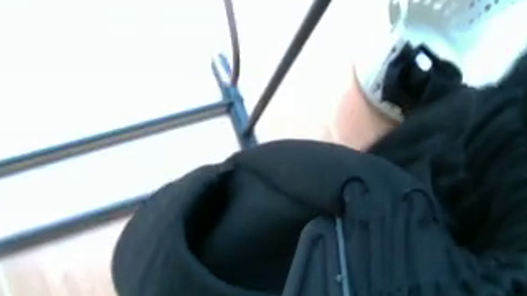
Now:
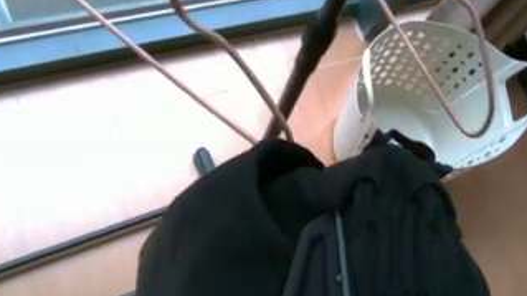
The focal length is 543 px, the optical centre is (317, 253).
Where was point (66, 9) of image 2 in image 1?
out of view
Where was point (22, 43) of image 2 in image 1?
out of view
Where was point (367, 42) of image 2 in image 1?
out of view
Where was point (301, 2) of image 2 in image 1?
out of view
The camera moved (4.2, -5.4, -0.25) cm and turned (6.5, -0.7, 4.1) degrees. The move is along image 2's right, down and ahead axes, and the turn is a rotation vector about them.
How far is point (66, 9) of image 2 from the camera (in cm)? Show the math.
Same point in image 1: out of view, so can't triangulate
Depth by eye ~ 122.6 cm
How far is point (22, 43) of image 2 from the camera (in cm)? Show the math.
Same point in image 1: out of view, so can't triangulate
Depth by eye ~ 121.0 cm
